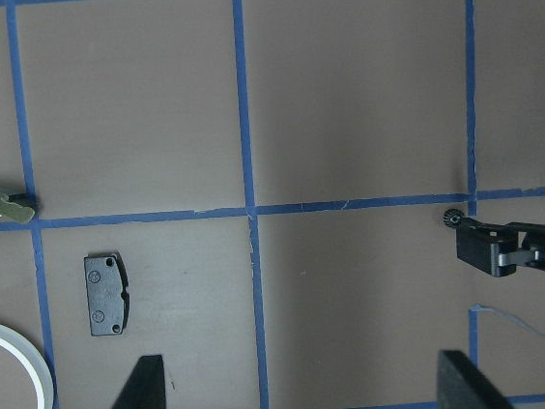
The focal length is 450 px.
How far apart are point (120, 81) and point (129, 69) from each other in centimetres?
1.7

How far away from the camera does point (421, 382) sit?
519 millimetres

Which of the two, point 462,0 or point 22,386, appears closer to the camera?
point 462,0

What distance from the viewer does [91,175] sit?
486mm

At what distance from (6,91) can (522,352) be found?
64.3 cm

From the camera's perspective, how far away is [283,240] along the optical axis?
498 millimetres

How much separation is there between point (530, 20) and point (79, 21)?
1.568 ft

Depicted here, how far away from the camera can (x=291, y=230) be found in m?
0.50

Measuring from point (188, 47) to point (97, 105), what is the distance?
4.60 inches

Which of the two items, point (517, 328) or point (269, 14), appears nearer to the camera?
point (269, 14)

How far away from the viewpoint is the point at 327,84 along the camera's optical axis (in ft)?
1.58

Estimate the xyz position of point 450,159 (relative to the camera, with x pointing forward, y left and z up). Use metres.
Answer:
(0.493, -0.194, 0.050)

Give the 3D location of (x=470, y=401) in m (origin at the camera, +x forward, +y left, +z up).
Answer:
(0.123, -0.053, -0.053)

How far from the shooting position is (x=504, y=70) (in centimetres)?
48.4

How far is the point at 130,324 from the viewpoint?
50.4 cm

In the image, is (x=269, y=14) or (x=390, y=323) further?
(x=390, y=323)

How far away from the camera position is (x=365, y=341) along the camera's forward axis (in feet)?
1.68

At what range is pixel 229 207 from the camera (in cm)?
49.3

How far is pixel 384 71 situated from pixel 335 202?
15.0 cm

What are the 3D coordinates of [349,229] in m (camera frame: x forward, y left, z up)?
(0.499, -0.085, -0.028)

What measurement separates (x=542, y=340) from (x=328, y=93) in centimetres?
37.2
